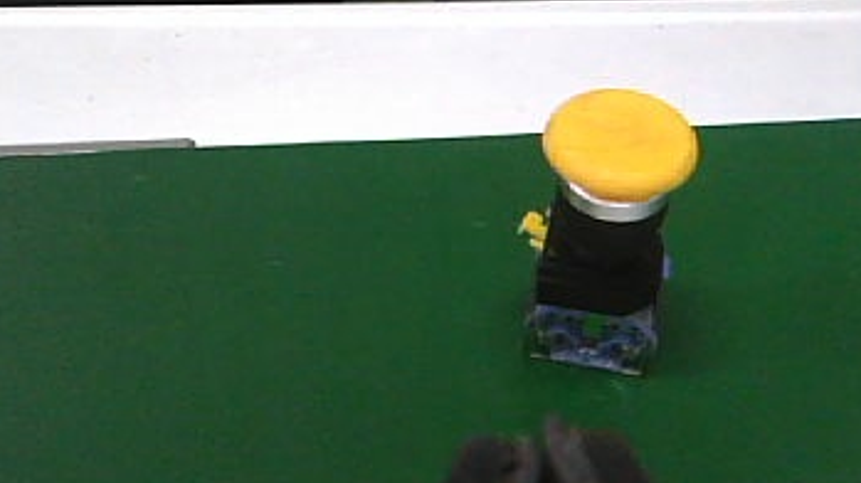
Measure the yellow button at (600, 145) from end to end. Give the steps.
Physical size ≈ 3.7 cm
Opposite edges: (543, 145), (696, 145)
Apparent size = 696 - 543 = 153 px
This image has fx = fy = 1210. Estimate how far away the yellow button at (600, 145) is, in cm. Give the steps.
Distance = focal length × physical size / apparent size = 1210 × 3.7 / 153 = 29.3 cm
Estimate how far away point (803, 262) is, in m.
0.375
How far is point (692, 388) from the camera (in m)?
0.336
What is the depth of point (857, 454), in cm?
32.5
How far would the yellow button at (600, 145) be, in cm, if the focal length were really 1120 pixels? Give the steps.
Distance = focal length × physical size / apparent size = 1120 × 3.7 / 153 = 27.1 cm
